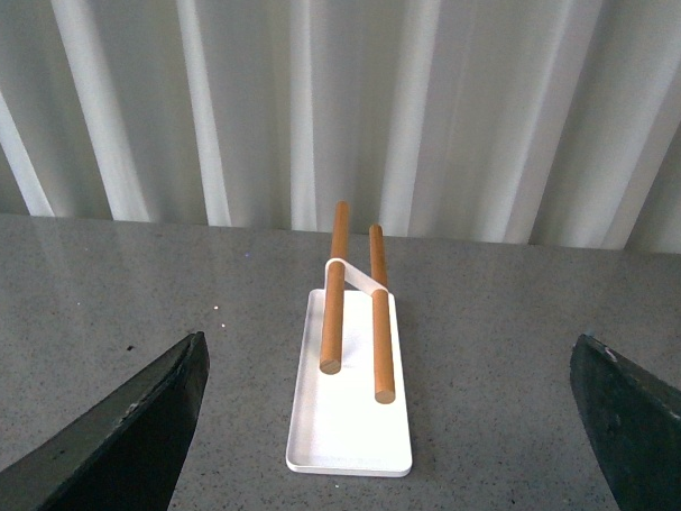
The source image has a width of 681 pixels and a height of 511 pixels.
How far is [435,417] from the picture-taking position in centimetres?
41.5

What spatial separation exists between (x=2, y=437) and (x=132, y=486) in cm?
42.1

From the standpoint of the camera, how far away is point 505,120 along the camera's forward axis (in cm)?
63.0

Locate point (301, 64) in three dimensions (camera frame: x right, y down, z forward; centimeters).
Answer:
(-5.1, -24.7, 58.0)

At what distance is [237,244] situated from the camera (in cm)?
68.0

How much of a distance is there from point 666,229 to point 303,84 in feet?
2.053

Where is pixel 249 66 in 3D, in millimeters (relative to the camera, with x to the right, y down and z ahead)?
(-125, -259, 614)

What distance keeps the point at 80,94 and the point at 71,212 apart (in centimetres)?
21.9

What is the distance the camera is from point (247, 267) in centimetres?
62.4

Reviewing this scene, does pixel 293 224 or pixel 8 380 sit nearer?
pixel 8 380

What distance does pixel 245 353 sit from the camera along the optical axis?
0.479 meters

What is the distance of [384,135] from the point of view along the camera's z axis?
2.156ft

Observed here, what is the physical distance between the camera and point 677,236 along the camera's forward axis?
0.724 metres

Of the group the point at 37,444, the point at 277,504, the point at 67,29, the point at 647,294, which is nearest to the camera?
the point at 277,504

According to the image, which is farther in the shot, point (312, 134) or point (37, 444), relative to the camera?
point (312, 134)

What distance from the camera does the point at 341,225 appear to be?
45.0cm

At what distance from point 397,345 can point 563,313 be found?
0.760ft

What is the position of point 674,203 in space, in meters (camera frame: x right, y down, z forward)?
(0.529, -0.082, 0.698)

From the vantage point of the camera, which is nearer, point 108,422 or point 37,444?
point 108,422

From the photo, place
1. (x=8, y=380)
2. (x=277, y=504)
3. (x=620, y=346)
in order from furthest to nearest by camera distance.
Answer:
1. (x=620, y=346)
2. (x=8, y=380)
3. (x=277, y=504)

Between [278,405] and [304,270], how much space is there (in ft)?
0.777

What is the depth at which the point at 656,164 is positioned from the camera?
0.639m

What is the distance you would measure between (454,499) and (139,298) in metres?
0.424
